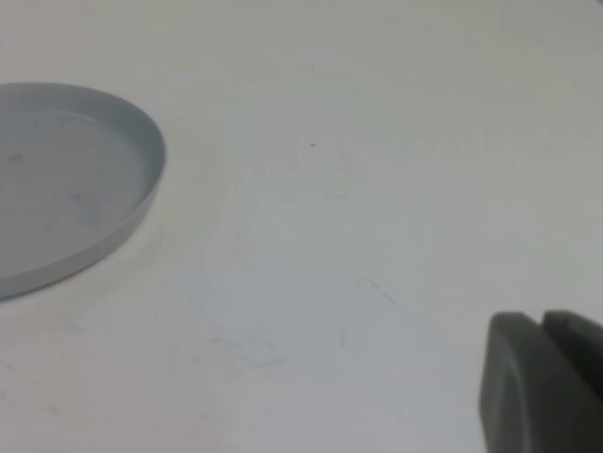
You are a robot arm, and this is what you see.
[INFO] 3D distance between the surface at (465, 438) and the surface at (438, 339): 2 inches
[INFO] distance from camera to the surface at (301, 419): 11 inches
[INFO] the surface at (106, 50) z-depth: 22 inches
[INFO] the surface at (270, 164) camera distance: 17 inches
[INFO] measured depth of the surface at (411, 345): 12 inches
[INFO] more distant of the surface at (465, 438) / the surface at (468, 339): the surface at (468, 339)
